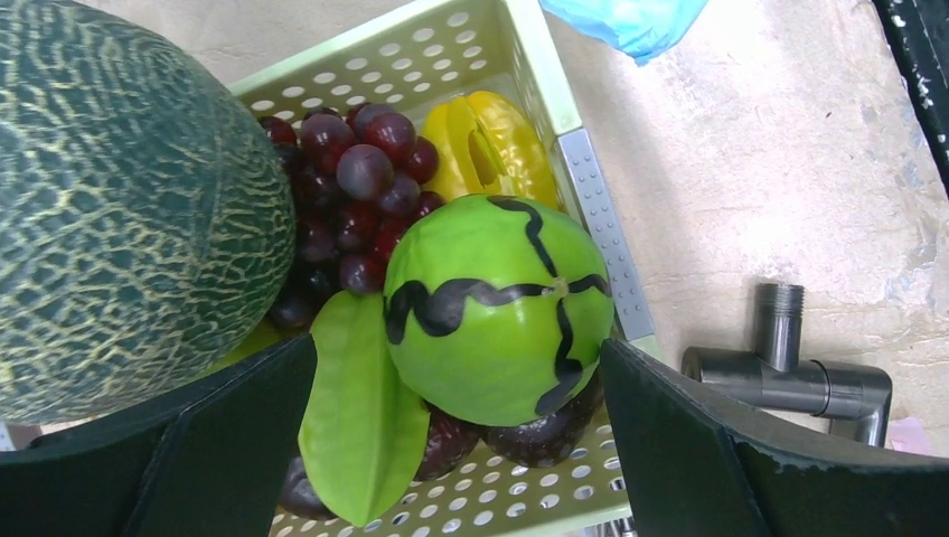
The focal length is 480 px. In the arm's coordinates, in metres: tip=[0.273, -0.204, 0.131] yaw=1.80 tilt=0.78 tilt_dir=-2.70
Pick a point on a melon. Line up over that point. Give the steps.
Melon: pixel (499, 302)
Where the gripper would land: (456, 351)
Offset right in the picture ≈ 0.015 m
Offset up in the picture ≈ 0.017 m
Picture right, in the arm's axes = (cos(yaw), sin(yaw)) = (cos(1.80), sin(1.80)) = (-0.227, 0.974)
Picture up, in the arm's axes = (-sin(yaw), cos(yaw)) = (-0.974, -0.227)
Move = offset right · picture right + offset up · picture up = 0.015 · (-0.227, 0.974) + 0.017 · (-0.974, -0.227) = (-0.020, 0.011) m
Goal = tip + move = (0.273, -0.204) + (-0.020, 0.011) = (0.253, -0.193) m
Distance to move = √((-0.020)² + 0.011²) = 0.023 m
Lined up before the move (within 0.02 m)? 0.023 ≥ 0.02, so no
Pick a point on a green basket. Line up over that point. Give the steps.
Green basket: pixel (443, 49)
Where the gripper would land: (456, 351)
Offset right in the picture ≈ -0.021 m
Offset up in the picture ≈ 0.114 m
Picture right, in the arm's axes = (cos(yaw), sin(yaw)) = (cos(1.80), sin(1.80)) = (-0.227, 0.974)
Picture up, in the arm's axes = (-sin(yaw), cos(yaw)) = (-0.974, -0.227)
Move = offset right · picture right + offset up · picture up = -0.021 · (-0.227, 0.974) + 0.114 · (-0.974, -0.227) = (-0.106, -0.046) m
Goal = tip + move = (0.273, -0.204) + (-0.106, -0.046) = (0.167, -0.250) m
Distance to move = √((-0.106)² + (-0.046)²) = 0.116 m
Lined up before the move (within 0.02 m)? 0.116 ≥ 0.02, so no
